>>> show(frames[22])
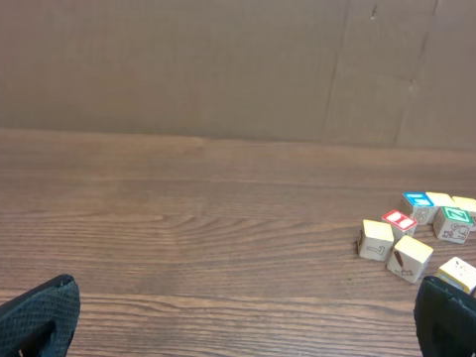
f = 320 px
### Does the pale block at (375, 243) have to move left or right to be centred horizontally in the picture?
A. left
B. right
A. left

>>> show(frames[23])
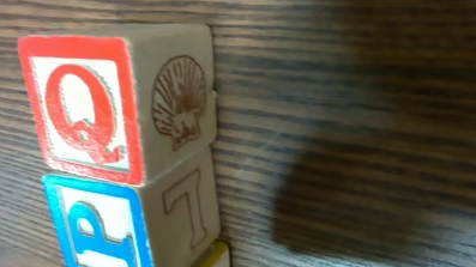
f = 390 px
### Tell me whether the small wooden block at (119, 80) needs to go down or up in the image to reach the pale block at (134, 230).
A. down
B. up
A. down

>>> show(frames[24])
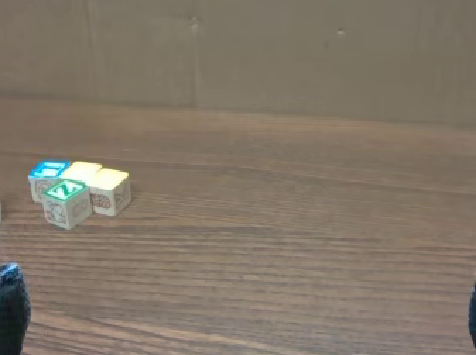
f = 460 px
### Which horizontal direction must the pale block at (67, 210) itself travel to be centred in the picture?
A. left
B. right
B. right

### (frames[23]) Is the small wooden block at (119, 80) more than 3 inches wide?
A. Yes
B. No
B. No

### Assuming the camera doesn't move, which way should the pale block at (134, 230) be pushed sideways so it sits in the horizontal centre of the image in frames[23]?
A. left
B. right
B. right

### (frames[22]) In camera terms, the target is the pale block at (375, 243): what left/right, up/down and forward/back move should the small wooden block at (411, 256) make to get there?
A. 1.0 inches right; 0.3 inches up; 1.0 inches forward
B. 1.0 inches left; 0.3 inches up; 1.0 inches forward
B. 1.0 inches left; 0.3 inches up; 1.0 inches forward

